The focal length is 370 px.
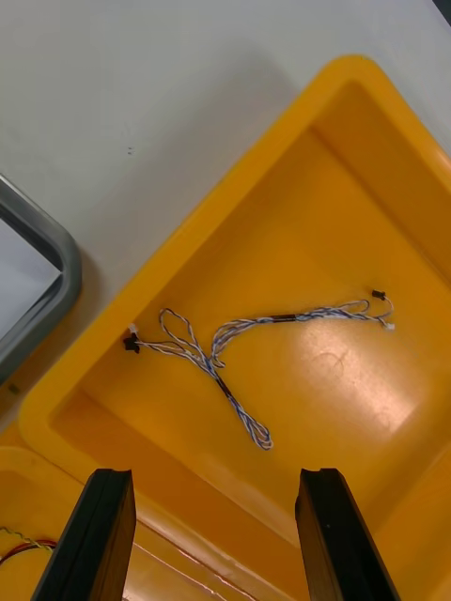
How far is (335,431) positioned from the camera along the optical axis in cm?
32.0

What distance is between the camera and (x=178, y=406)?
290 millimetres

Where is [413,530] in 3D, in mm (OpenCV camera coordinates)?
(173, 203, 323)

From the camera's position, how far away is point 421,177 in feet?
0.83

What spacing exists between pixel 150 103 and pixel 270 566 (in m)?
0.35

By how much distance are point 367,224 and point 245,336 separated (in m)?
0.14

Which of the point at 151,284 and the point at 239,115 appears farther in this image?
the point at 239,115

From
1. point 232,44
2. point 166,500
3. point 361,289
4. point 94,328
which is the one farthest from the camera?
point 361,289

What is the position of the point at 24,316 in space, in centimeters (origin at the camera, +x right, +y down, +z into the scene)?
(-13.5, 1.2, 25.9)

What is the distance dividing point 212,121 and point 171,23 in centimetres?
7.2

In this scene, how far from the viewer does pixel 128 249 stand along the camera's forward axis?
0.892ft

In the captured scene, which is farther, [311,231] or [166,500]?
[311,231]

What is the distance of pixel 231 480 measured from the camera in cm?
30.7

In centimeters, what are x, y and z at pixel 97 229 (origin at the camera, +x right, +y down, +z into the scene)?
(-8.6, -5.1, 26.6)

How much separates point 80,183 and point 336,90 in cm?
17.8

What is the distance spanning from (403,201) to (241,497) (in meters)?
0.27

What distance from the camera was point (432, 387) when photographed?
1.097 feet

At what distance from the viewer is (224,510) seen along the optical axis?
0.29 meters

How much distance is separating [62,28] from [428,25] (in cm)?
28.4

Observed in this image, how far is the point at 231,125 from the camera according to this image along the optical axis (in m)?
0.28

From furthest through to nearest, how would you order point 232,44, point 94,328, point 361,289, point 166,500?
point 361,289, point 232,44, point 166,500, point 94,328

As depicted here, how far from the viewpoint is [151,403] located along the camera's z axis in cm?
28.6

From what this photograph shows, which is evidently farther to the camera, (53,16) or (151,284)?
(53,16)
